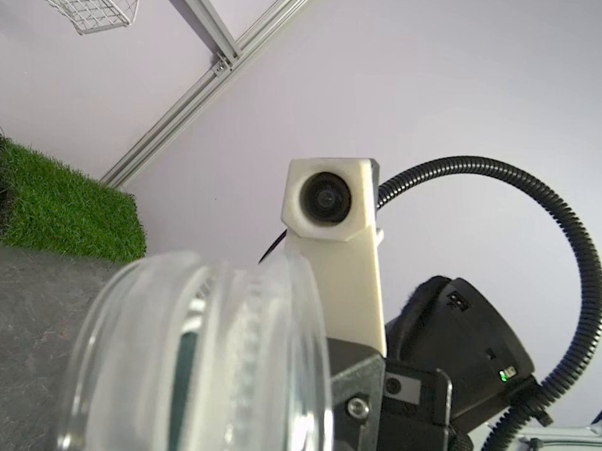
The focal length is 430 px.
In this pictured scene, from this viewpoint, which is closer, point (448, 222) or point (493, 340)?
point (493, 340)

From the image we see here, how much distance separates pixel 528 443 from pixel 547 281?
21.29 inches

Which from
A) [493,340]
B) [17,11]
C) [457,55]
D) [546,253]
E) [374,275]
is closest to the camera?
[374,275]

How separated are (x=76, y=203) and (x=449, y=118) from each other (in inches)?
25.98

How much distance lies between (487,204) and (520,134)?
12.0 centimetres

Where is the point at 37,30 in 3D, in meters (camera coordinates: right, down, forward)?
(-0.354, -0.249, 0.514)

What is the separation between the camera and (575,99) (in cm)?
81.1

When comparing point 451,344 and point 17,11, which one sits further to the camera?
point 17,11

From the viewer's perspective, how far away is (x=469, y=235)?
80.5cm

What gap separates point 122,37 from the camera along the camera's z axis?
2.080 ft

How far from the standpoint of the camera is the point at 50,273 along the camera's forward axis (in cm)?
53.6

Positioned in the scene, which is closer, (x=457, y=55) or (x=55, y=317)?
(x=55, y=317)

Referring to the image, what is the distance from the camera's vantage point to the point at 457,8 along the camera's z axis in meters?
0.847

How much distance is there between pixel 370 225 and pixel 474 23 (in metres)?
0.805

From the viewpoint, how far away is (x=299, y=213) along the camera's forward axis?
158 mm

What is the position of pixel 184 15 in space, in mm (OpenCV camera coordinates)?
(-198, -334, 702)

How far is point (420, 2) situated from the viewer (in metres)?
0.856

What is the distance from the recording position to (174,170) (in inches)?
34.73

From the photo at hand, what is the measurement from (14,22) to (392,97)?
635mm

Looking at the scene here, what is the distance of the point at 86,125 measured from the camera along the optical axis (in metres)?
0.715

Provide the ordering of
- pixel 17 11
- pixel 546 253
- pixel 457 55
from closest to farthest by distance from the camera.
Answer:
pixel 17 11
pixel 546 253
pixel 457 55

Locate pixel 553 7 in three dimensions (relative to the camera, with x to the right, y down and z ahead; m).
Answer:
(0.398, -0.337, 0.830)

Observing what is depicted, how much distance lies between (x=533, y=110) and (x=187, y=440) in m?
0.869
